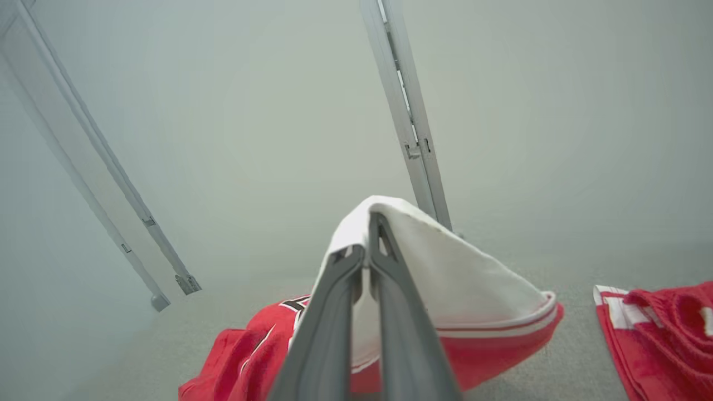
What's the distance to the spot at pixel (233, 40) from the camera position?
About 63.0 cm from the camera.

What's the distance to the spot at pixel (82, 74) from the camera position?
About 78.0 cm from the camera.

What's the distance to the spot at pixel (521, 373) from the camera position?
About 22.9 cm from the camera.

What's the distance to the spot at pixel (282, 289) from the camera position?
About 48.1 cm from the camera.

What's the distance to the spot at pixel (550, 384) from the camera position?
About 21.5 cm from the camera.

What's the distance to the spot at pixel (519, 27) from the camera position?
About 48.0 cm from the camera.

